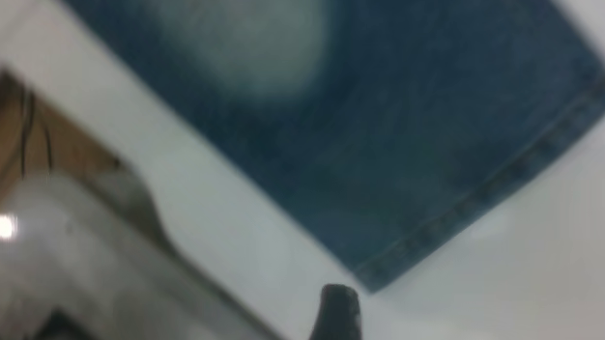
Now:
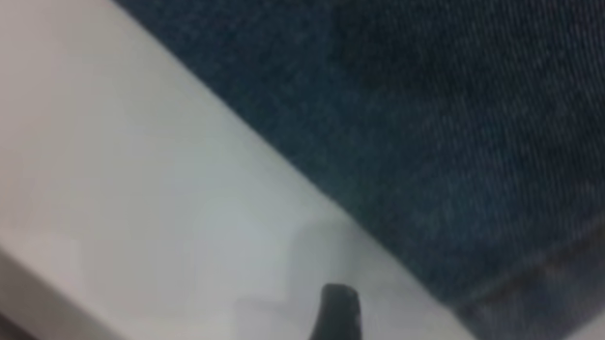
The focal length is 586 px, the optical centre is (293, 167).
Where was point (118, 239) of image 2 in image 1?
[224, 255]
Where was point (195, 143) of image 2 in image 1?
[255, 218]
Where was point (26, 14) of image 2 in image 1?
[198, 171]
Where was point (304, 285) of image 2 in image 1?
[295, 275]
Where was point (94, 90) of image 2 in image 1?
[219, 198]
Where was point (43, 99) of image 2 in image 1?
[201, 201]
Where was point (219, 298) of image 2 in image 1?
[262, 280]
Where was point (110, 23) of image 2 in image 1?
[227, 174]
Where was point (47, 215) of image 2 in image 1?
[198, 245]
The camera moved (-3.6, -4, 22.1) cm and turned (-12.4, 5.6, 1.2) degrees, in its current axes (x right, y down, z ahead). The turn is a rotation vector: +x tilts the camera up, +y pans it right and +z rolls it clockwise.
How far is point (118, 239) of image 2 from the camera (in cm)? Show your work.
In image 1: (224, 255)
Lens distortion: small
Without the rotation = (224, 255) rotated by (12.4, -5.6, -1.2) degrees = (166, 130)
Disparity in y = 130 - 239 = -109 px
Pixels from centre = 130 - 167 = -37 px
Depth = (focal length * move down - pixels from centre * move ahead) / disparity = (586 * (-4) - (-37) * 22.1) / (-109) = (-2344 - (-817.7)) / (-109) = -1526.3 / (-109) = 14.0 cm
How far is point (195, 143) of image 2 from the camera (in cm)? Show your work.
In image 1: (255, 218)
Lens distortion: small
Without the rotation = (255, 218) rotated by (12.4, -5.6, -1.2) degrees = (196, 92)
Disparity in y = 92 - 143 = -51 px
Pixels from centre = 92 - 167 = -75 px
Depth = (focal length * move down - pixels from centre * move ahead) / disparity = (586 * (-4) - (-75) * 22.1) / (-51) = (-2344 - (-1657.5)) / (-51) = -686.5 / (-51) = 13.5 cm
